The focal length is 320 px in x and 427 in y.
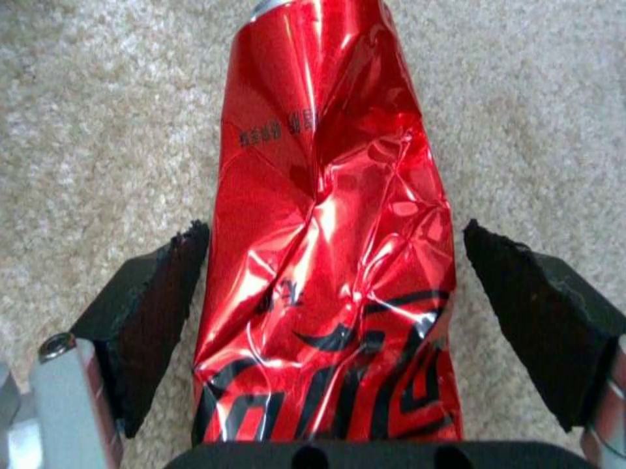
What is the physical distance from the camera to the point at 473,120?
0.154 metres

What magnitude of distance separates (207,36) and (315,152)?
8.0 centimetres

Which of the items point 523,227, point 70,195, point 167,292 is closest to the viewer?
point 167,292

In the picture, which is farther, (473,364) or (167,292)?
(473,364)

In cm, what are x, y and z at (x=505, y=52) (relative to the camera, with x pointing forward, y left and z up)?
(16.8, -10.2, 7.3)

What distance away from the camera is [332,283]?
3.67 inches

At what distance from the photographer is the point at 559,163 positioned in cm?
15.6

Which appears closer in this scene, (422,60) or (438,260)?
(438,260)

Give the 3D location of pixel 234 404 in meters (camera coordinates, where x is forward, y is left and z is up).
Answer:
(0.084, 0.021, -0.034)

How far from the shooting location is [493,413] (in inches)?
4.81

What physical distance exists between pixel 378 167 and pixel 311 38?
0.037m

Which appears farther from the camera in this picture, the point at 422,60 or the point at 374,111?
the point at 422,60

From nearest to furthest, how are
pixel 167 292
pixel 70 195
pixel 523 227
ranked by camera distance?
pixel 167 292
pixel 70 195
pixel 523 227

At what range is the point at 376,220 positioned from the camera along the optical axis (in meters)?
0.099

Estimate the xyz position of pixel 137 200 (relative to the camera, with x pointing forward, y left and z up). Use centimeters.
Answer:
(12.0, 6.7, 1.0)

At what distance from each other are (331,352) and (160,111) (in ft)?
0.332

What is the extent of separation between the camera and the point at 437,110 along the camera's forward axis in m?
0.152

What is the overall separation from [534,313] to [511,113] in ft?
0.327

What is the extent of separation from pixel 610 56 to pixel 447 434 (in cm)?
19.7

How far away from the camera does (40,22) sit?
0.430ft

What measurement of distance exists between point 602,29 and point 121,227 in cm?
26.1

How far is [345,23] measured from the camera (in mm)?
98

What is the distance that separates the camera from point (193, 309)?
116 millimetres
